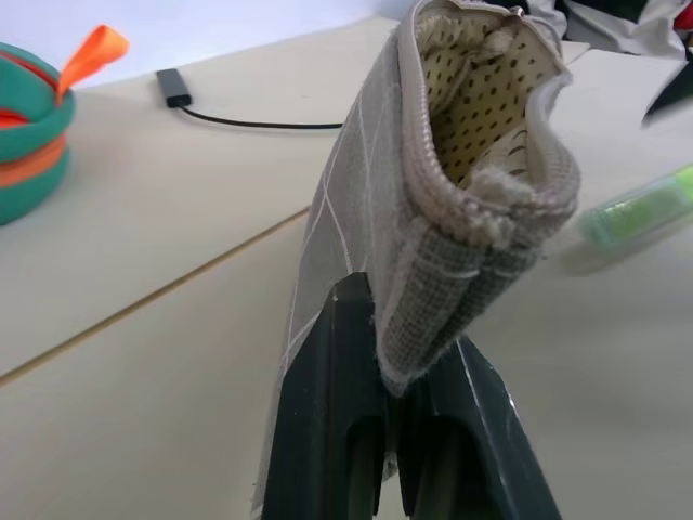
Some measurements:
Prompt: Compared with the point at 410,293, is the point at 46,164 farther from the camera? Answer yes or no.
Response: yes

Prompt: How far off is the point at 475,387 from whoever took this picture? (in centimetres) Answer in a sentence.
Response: The point at 475,387 is at a depth of 6.1 centimeters.

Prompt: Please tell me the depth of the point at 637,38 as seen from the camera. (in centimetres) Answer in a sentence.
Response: The camera sees the point at 637,38 at a depth of 85.7 centimeters.

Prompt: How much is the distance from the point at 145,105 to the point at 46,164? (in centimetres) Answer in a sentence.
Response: Between the point at 145,105 and the point at 46,164, the distance is 17.9 centimeters.

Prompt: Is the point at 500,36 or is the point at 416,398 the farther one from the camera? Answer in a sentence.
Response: Of the point at 500,36 and the point at 416,398, the more distant from the viewpoint is the point at 500,36.

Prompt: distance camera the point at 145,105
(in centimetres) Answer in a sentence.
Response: The point at 145,105 lies at roughly 41.5 centimeters from the camera.

